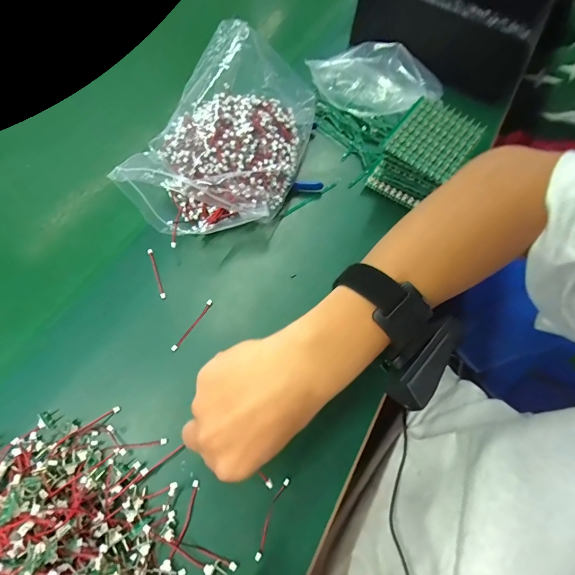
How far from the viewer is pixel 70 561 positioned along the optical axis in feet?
0.757

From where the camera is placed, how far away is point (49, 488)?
0.261 m

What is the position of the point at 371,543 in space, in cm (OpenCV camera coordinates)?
(9.0, 27.7, 38.1)

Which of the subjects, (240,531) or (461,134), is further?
(461,134)

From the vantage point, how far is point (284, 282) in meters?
0.360

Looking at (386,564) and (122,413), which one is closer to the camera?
(122,413)

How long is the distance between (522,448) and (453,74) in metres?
0.493

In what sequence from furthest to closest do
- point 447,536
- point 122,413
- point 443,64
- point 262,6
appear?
point 262,6 > point 443,64 > point 447,536 > point 122,413

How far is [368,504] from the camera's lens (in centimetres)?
39.5

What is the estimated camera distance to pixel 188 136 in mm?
359

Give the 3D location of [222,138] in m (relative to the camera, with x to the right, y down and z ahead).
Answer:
(-0.066, -0.152, 0.360)

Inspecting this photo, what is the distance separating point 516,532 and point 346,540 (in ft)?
0.578

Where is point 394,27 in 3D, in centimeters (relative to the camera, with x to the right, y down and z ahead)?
(15.1, -36.6, 49.7)

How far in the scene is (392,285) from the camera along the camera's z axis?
0.736 ft

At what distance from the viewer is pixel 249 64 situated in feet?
1.264

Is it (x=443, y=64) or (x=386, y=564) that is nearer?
(x=386, y=564)

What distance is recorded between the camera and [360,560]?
0.370 metres

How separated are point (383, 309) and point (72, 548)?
0.260m

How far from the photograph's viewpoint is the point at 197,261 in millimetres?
371

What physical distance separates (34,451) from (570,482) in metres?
0.406

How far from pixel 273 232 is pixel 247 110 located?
0.129m

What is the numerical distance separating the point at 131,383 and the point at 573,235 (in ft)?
1.165

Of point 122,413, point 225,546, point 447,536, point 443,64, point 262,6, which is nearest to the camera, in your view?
point 225,546
